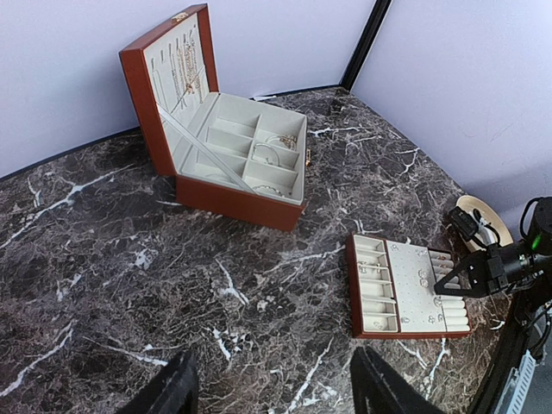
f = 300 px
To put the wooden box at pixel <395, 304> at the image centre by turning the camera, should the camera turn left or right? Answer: right
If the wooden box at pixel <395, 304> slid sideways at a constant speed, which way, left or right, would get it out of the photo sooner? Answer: right
